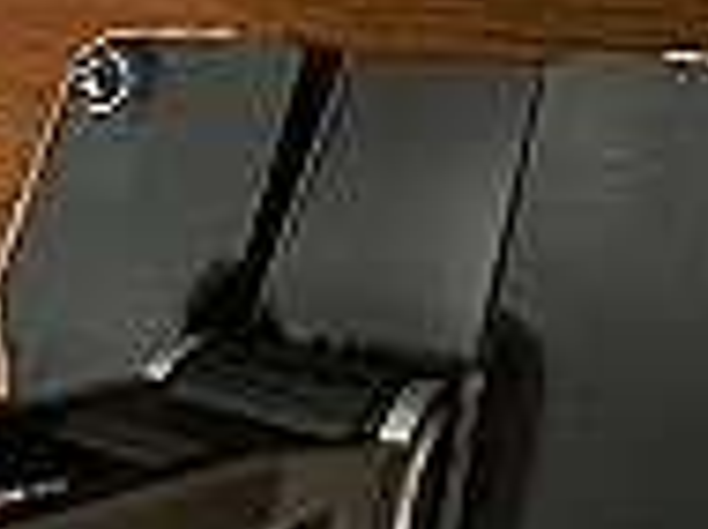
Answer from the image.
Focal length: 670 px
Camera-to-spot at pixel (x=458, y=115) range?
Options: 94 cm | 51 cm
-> 51 cm
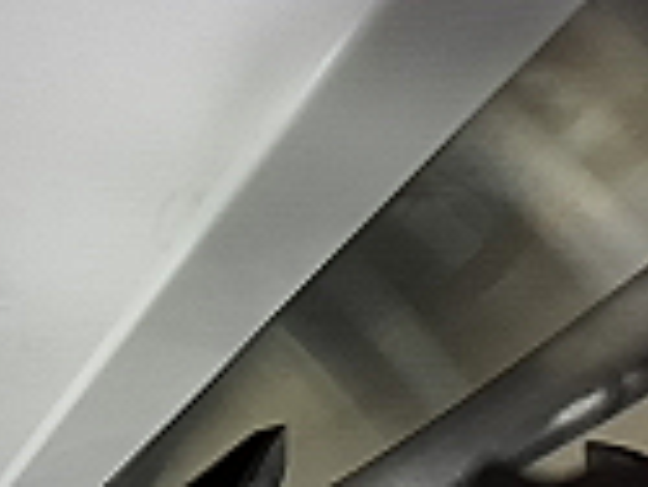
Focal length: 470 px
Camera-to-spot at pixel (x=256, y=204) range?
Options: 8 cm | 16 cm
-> 16 cm
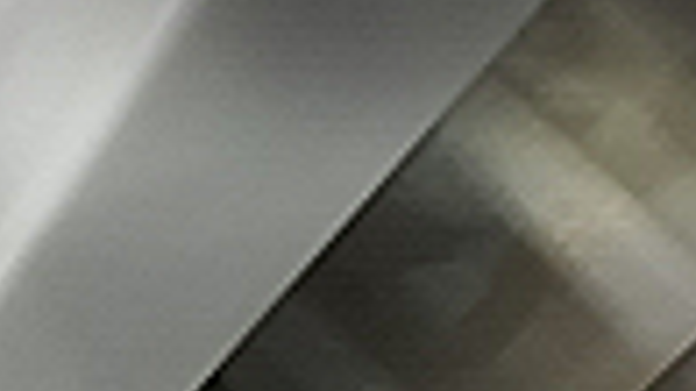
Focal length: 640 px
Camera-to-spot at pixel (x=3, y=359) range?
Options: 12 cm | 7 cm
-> 12 cm
